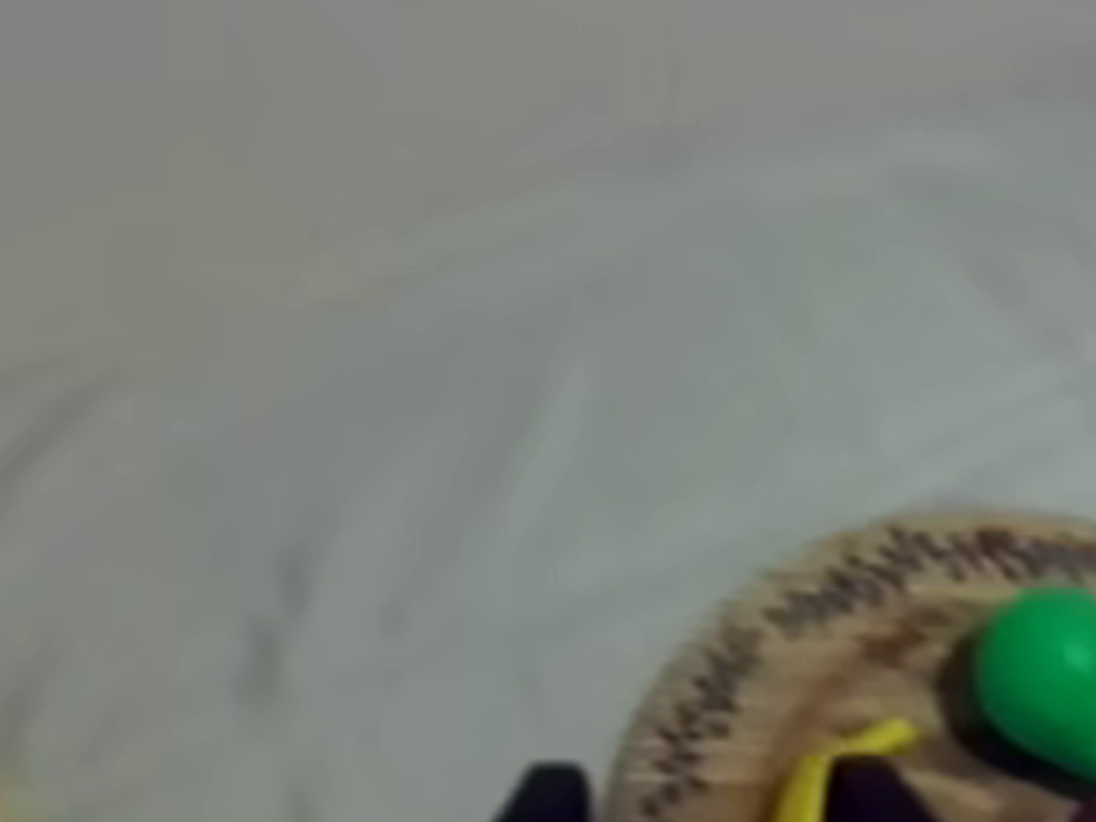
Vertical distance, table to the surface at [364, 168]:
2.1 in.
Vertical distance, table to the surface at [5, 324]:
1.3 in.
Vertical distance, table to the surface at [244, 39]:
5.7 in.
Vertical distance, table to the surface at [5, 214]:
3.7 in.
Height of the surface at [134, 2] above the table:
7.0 in.
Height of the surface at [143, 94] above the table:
5.2 in.
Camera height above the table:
19.3 in.
